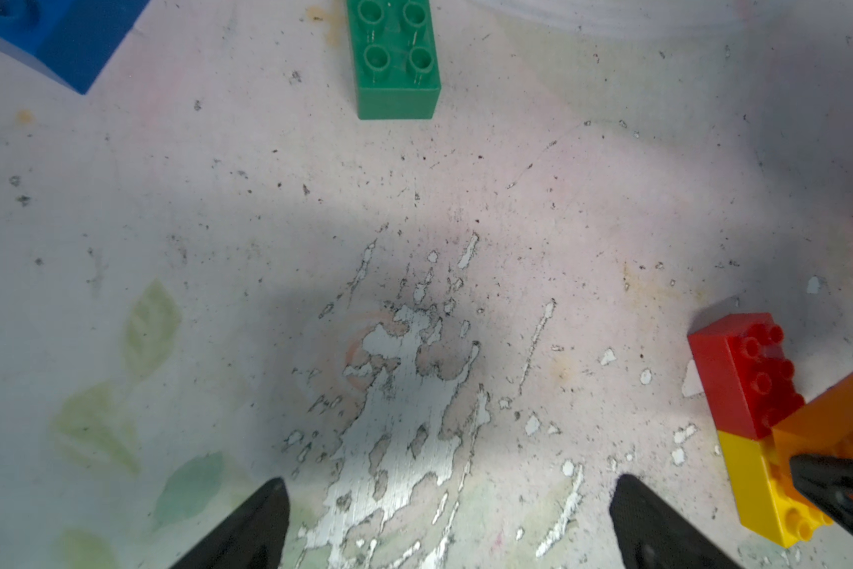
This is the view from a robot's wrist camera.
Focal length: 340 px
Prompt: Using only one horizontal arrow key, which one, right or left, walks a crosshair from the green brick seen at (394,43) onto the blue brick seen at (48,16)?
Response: left

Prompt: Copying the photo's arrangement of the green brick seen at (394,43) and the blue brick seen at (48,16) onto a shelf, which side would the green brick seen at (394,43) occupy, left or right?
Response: right

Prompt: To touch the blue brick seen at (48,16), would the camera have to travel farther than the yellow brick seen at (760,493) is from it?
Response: no

